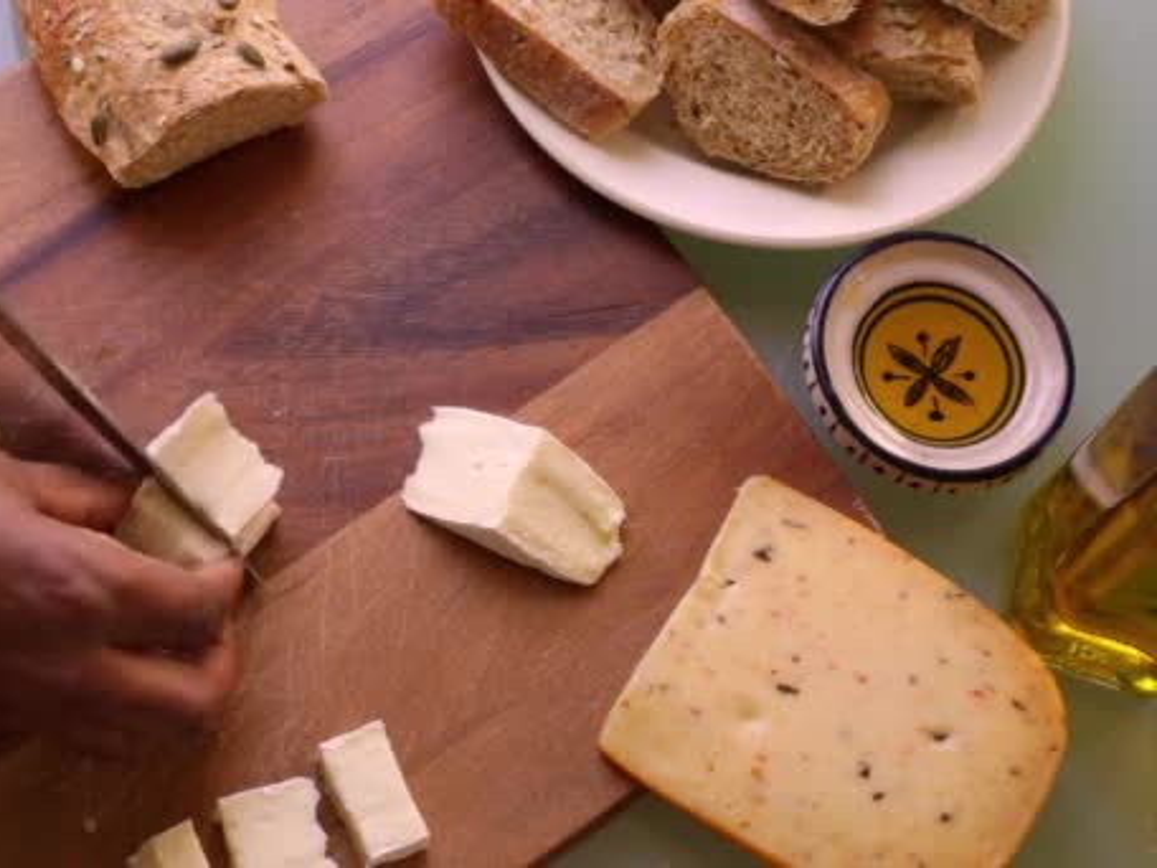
what is distance of the kitchen knife to the camera
(Unit: inches) A rough figure will do. Number only.
24

The small ceramic bowl — how wide is it in reality, in inches? A rough figure will do. Number only.
3

I'm wondering whether the small cheese cube at (516, 493) is less wide than 4 in. Return a boolean.
True

How long is the small cheese cube at (516, 493) in reality, in inches? A rough figure will do. Number only.
3

Depth reading at the small ceramic bowl, in inches? A rough figure will do. Number only.
25

